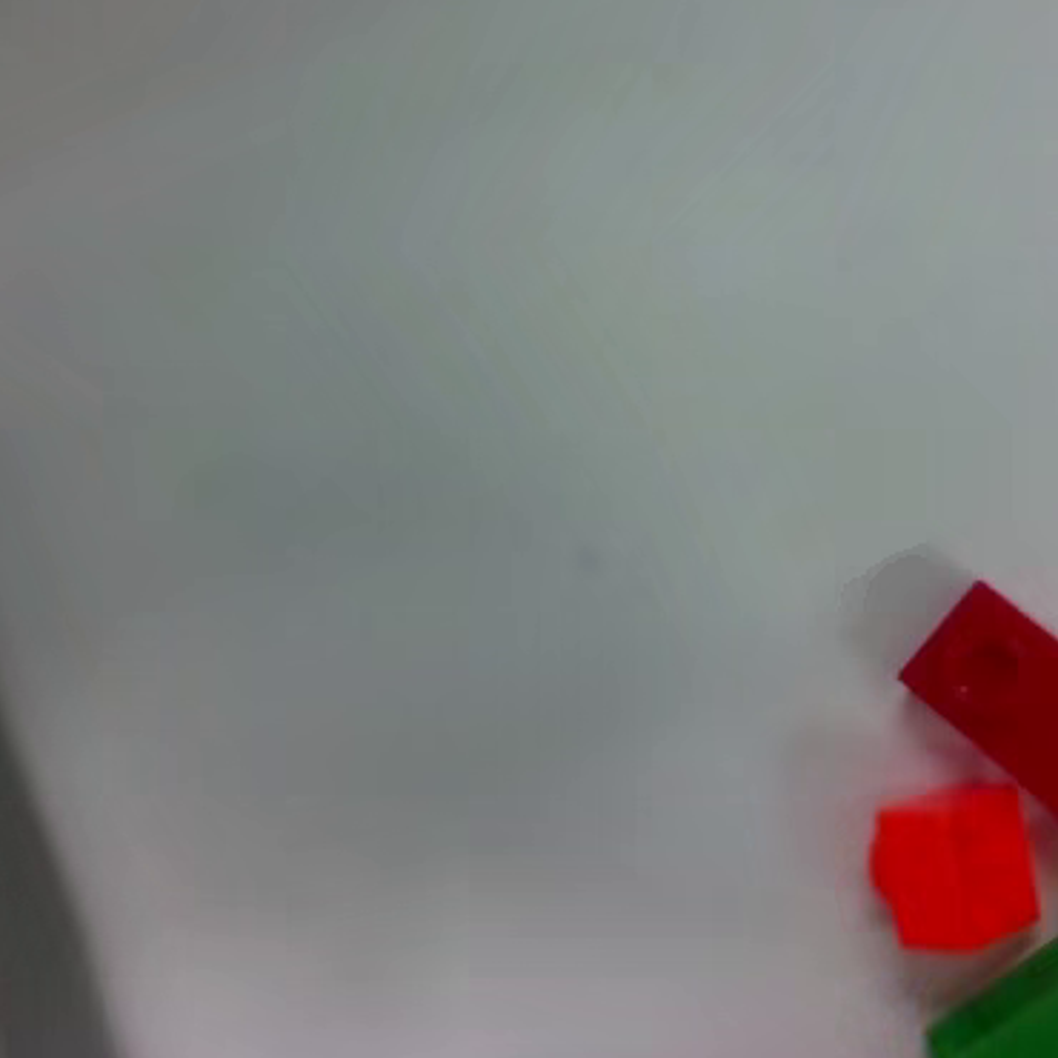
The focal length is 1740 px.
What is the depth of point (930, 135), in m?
0.21
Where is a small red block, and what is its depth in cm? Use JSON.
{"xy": [947, 856], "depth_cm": 19.5}
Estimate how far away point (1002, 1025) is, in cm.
19.1
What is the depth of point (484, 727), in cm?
22.1
